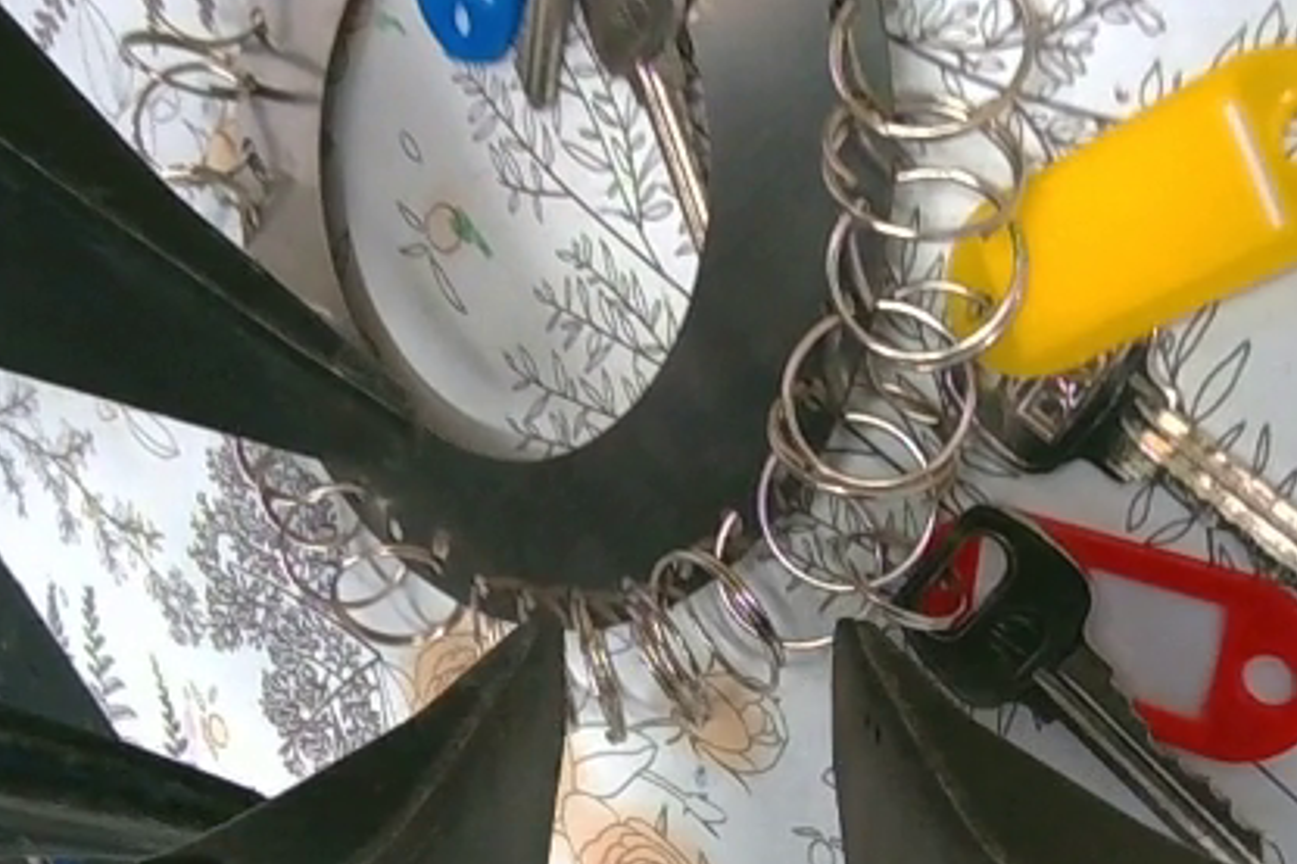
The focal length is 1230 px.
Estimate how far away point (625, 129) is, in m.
0.174
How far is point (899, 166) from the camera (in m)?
0.149
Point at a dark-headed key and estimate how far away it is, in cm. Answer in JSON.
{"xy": [1021, 647], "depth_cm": 14.8}
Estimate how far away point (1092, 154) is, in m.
0.132
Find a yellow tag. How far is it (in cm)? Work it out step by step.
Location: (1186, 207)
Opposite edges: (1125, 123), (1214, 302)
Apparent size = sqrt((1214 - 1125)^2 + (302 - 123)^2) = 200 px
Actual size: about 2.1 cm
Depth = focal length * actual size / apparent size = 1230 * 2.1 / 200 = 12.9 cm
